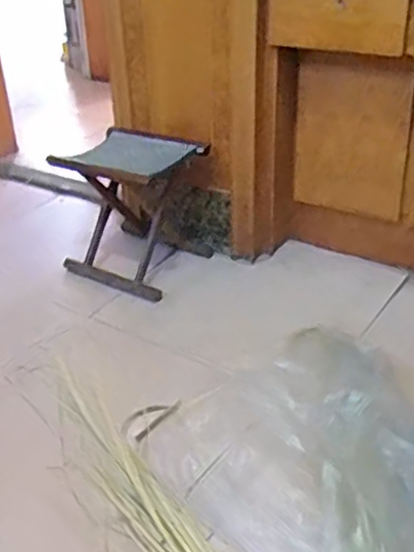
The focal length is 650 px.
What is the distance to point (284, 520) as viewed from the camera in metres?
1.042

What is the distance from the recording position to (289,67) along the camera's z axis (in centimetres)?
158.7

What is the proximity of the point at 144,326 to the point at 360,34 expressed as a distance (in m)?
0.823

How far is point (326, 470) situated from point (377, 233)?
841 millimetres

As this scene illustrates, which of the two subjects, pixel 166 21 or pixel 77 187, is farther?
pixel 77 187

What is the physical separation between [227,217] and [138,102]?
1.349 ft

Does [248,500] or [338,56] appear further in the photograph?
[338,56]

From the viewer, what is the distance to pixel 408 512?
89.7 cm

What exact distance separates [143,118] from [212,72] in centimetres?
27.8

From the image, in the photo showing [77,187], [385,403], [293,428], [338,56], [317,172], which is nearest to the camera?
[385,403]

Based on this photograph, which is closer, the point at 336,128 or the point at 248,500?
the point at 248,500

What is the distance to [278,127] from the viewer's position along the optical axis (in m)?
1.682

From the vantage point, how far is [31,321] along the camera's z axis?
5.295 feet

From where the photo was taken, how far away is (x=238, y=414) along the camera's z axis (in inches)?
46.38

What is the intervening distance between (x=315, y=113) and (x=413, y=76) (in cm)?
25.6

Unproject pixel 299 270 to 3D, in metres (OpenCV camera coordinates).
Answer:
(0.256, -0.016, 1.824)

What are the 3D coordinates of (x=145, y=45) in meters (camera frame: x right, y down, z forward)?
(-0.156, -0.586, 1.644)

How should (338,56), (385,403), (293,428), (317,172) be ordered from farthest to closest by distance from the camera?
(317,172), (338,56), (293,428), (385,403)

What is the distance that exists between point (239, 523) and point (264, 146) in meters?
1.009

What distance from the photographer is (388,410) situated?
3.330 ft

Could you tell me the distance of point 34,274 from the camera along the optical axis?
1.986 meters

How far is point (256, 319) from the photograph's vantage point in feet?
6.101

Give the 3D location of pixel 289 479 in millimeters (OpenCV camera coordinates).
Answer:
(137, 339, 1085)
